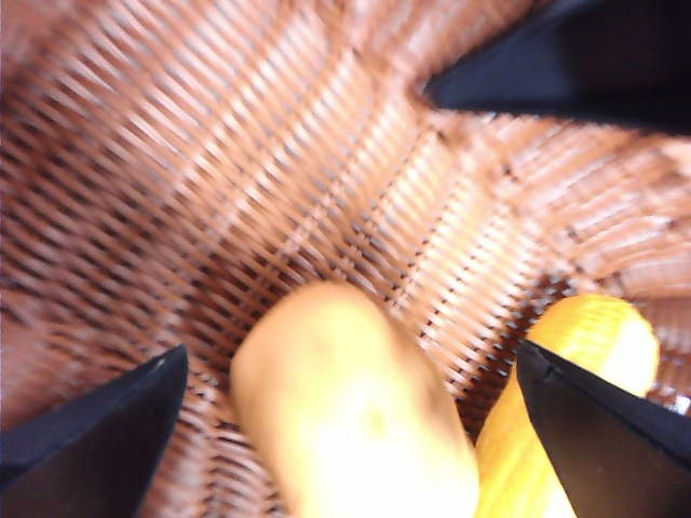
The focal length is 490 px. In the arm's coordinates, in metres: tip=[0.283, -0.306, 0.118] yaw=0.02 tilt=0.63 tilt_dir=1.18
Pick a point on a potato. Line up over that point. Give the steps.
Potato: at (346, 410)
Where the gripper would land: (345, 359)
Offset right in the picture ≈ 0.000 m
Offset up in the picture ≈ -0.014 m
Picture right, in the arm's axes = (cos(yaw), sin(yaw)) = (cos(0.02), sin(0.02)) = (1.000, 0.020)
Picture up, in the arm's axes = (-sin(yaw), cos(yaw)) = (-0.020, 1.000)
Move = offset right · picture right + offset up · picture up = 0.000 · (1.000, 0.020) + (-0.014) · (-0.020, 1.000) = (0.000, -0.014) m
New position = tip + move = (0.283, -0.306) + (0.000, -0.014) = (0.283, -0.320) m
Distance to move = √(0.000² + (-0.014)²) = 0.014 m
Lined up to begin with (within 0.02 m)? 0.014 < 0.02, so yes
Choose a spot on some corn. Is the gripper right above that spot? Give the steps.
Corn: at (583, 345)
Where the gripper would land: (345, 359)
Offset right in the picture ≈ 0.097 m
Offset up in the picture ≈ 0.005 m
Picture right, in the arm's axes = (cos(yaw), sin(yaw)) = (cos(0.02), sin(0.02)) = (1.000, 0.020)
Picture up, in the arm's axes = (-sin(yaw), cos(yaw)) = (-0.020, 1.000)
Move = offset right · picture right + offset up · picture up = 0.097 · (1.000, 0.020) + 0.005 · (-0.020, 1.000) = (0.097, 0.007) m
New position = tip + move = (0.283, -0.306) + (0.097, 0.007) = (0.380, -0.299) m
Distance to move = √(0.097² + 0.007²) = 0.097 m
Lined up (within 0.02 m)? 0.097 ≥ 0.02, so no
